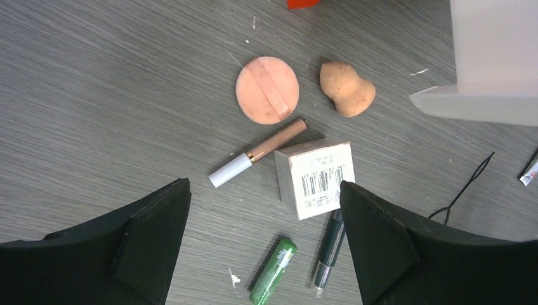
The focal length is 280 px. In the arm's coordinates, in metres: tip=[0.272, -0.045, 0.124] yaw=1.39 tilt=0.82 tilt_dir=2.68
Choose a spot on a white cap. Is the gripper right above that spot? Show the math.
White cap: at (240, 163)
Going straight down, the gripper lands at: (233, 163)
Gap right in the picture ≈ 0.006 m
Gap up in the picture ≈ 0.000 m
Picture right, in the arm's axes = (cos(yaw), sin(yaw)) = (cos(1.39), sin(1.39)) = (0.180, 0.984)
Picture up, in the arm's axes = (-sin(yaw), cos(yaw)) = (-0.984, 0.180)
Move = gap right × picture right + gap up × picture up = 0.006 × (0.180, 0.984) + 0.000 × (-0.984, 0.180) = (0.001, 0.006) m
Target = tip + move = (0.272, -0.045) + (0.001, 0.006) = (0.273, -0.039) m
Distance to move = √(0.001² + 0.006²) = 0.006 m
Lined up (within 0.02 m)? 0.006 < 0.02, so yes
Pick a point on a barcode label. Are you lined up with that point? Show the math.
Barcode label: at (321, 181)
Going straight down, the gripper lands at: (233, 163)
Gap right in the picture ≈ 0.068 m
Gap up in the picture ≈ -0.012 m
Picture right, in the arm's axes = (cos(yaw), sin(yaw)) = (cos(1.39), sin(1.39)) = (0.180, 0.984)
Picture up, in the arm's axes = (-sin(yaw), cos(yaw)) = (-0.984, 0.180)
Move = gap right × picture right + gap up × picture up = 0.068 × (0.180, 0.984) + (-0.012) × (-0.984, 0.180) = (0.024, 0.065) m
Target = tip + move = (0.272, -0.045) + (0.024, 0.065) = (0.296, 0.020) m
Distance to move = √(0.024² + 0.065²) = 0.069 m
Lined up (within 0.02 m)? 0.069 ≥ 0.02, so no
